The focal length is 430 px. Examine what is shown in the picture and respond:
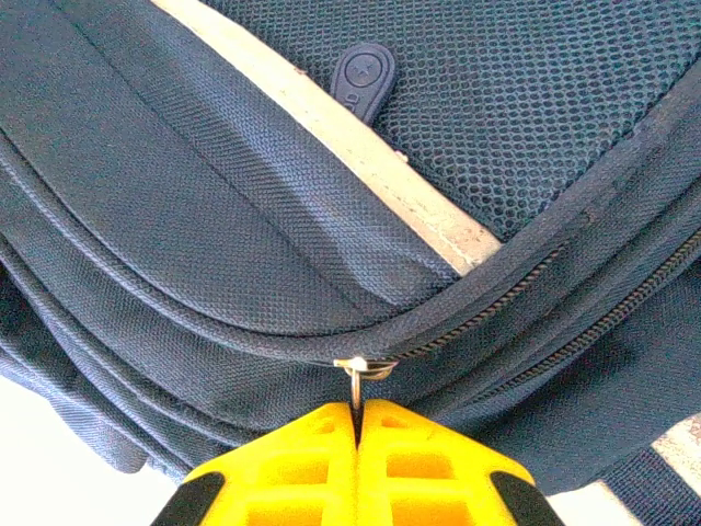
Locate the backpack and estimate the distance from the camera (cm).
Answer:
[219,164], 10.3 cm

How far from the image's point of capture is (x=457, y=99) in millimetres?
92

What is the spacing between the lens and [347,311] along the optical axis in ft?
0.28

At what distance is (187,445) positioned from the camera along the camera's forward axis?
4.67 inches

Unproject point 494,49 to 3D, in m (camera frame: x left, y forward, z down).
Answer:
(-0.031, 0.094, -0.047)

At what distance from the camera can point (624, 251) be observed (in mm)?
89

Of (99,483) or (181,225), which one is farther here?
(99,483)

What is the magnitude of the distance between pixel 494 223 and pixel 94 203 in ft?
0.30

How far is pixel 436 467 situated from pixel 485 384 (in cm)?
3.1

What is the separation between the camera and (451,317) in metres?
0.08

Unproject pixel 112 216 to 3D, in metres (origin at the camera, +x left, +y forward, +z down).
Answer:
(0.057, 0.100, -0.011)

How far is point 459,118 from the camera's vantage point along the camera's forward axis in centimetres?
9.1

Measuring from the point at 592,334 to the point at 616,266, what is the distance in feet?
0.05

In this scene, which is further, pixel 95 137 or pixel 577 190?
pixel 95 137

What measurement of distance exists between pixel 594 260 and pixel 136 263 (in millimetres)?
99

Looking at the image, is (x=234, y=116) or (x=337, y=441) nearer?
(x=337, y=441)

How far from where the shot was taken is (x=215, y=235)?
0.319 feet

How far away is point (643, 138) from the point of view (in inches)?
3.12
